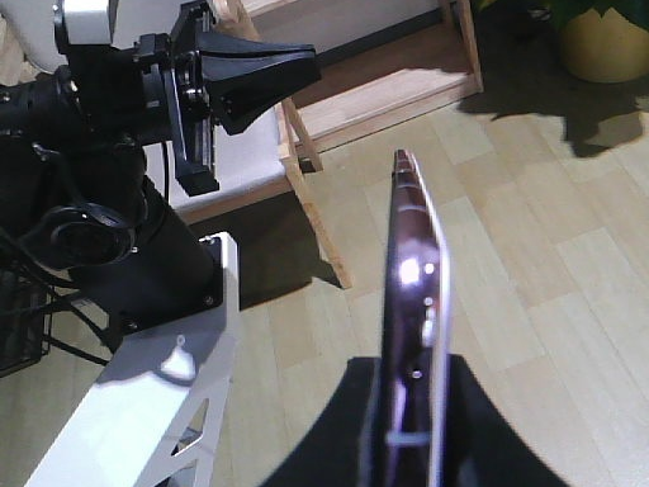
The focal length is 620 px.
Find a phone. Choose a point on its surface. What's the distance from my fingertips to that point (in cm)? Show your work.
Where the fingertips would meet: pixel (406, 403), depth ≈ 12.0 cm
Phone: pixel (418, 272), depth ≈ 10.5 cm
Forward = object depth - fingertip depth = 10.5 - 12.0 = -1.5 cm
Right of the fingertips ≈ 0.2 cm
Down from the fingertips ≈ -2.6 cm
Total distance = √(forward² + right² + down²) = √((-1.5)² + 0.2² + (-2.6)²) = 3.0 cm
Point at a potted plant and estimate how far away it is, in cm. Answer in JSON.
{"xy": [615, 9], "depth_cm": 140.1}
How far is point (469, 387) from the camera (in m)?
0.101
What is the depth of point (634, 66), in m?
1.673
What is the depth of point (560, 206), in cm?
152.3
